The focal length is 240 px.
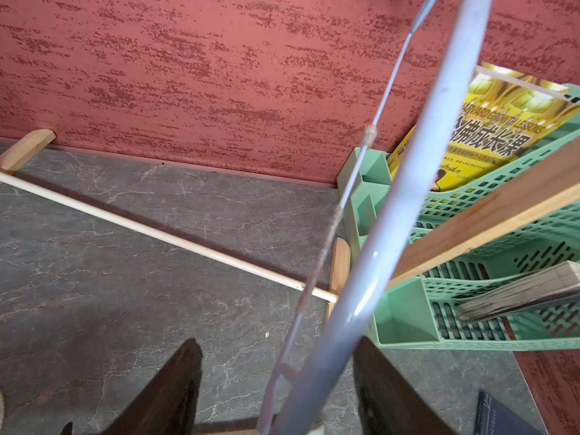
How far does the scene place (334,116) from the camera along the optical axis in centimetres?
43.1

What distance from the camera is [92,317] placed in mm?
316

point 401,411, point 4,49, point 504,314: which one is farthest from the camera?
point 504,314

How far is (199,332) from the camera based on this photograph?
345mm

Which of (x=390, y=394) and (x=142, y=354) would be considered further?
(x=142, y=354)

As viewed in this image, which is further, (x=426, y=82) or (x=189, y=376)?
(x=426, y=82)

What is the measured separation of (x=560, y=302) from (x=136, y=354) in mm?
609

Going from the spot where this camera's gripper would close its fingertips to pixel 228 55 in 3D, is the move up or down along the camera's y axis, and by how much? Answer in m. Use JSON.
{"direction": "up", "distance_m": 0.262}

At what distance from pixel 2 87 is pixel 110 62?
7.64 inches

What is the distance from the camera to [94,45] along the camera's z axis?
12.26 inches

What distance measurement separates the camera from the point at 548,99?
354mm

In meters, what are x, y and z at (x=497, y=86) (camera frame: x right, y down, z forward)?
(0.272, -0.162, 0.339)

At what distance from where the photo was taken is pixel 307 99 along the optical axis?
1.309 ft

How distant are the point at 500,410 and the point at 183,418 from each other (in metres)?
0.525

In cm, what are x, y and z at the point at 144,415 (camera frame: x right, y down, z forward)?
(-3.6, 4.6, 5.9)

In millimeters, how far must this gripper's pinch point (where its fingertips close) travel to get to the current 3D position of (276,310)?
308

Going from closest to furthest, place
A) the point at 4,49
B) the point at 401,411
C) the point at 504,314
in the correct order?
1. the point at 401,411
2. the point at 4,49
3. the point at 504,314

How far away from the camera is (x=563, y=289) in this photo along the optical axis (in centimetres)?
33.2

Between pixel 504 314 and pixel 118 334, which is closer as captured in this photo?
pixel 118 334

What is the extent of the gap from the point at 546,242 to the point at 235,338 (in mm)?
553

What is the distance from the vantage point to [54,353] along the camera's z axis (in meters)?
0.287

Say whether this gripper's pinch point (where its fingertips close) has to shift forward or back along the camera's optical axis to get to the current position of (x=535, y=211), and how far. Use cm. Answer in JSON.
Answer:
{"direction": "forward", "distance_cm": 6.6}

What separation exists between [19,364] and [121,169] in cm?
29.2

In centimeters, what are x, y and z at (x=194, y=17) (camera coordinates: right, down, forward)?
(-12.1, -23.5, 29.5)

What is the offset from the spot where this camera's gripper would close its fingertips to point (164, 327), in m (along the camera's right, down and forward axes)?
(-0.172, 0.095, 0.239)

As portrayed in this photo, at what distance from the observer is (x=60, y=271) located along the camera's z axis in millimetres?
329

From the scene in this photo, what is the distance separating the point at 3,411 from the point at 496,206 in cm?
51.4
